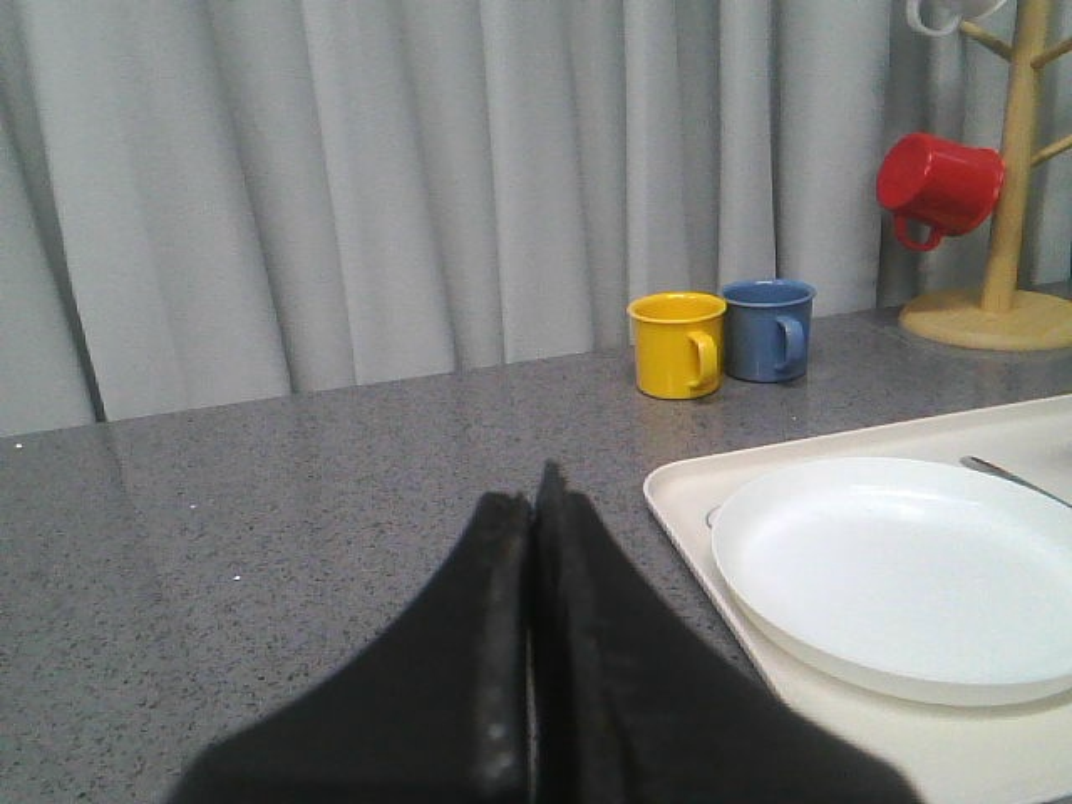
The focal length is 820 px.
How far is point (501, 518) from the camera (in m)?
0.104
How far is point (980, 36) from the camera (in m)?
0.705
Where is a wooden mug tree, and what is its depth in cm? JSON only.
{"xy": [999, 317], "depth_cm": 73.9}
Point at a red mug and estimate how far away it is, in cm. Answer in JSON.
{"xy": [940, 183], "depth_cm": 67.3}
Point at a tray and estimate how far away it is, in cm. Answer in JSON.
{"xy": [1002, 754], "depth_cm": 31.0}
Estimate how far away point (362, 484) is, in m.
0.562
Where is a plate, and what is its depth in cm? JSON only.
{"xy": [913, 578], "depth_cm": 41.3}
